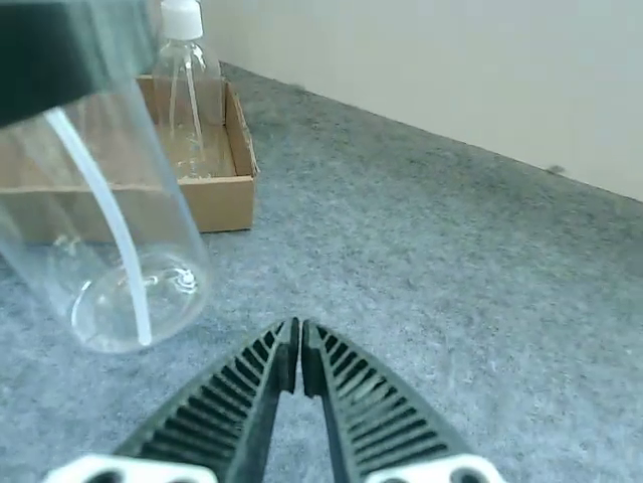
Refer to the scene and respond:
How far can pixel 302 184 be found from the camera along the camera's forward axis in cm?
34.8

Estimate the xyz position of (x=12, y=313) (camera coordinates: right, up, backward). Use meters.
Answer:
(-0.161, -0.036, -0.228)

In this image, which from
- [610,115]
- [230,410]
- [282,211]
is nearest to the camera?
[230,410]

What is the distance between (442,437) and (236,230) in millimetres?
234

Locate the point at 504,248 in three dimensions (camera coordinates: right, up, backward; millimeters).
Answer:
(123, -4, -324)

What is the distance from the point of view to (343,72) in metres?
0.45

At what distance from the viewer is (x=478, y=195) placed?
0.37 metres

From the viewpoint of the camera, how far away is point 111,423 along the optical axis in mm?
195

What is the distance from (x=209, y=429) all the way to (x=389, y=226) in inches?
9.82

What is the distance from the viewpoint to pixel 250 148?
0.965ft

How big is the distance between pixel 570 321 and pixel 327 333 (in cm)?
21.6

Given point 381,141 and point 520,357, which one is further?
point 381,141

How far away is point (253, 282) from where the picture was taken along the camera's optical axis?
267 mm

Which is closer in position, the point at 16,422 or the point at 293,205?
the point at 16,422

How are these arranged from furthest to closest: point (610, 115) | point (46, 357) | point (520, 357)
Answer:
point (610, 115), point (520, 357), point (46, 357)

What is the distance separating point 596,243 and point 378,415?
0.32 meters

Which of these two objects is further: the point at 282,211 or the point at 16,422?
the point at 282,211

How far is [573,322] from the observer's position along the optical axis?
278mm

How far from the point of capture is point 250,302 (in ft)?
0.84

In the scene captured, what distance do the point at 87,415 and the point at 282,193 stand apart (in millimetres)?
191

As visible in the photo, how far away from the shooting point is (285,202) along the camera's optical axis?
32.9 centimetres

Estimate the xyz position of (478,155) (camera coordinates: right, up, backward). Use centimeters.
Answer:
(13.4, 7.9, -41.6)

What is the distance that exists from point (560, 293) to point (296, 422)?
7.62 inches
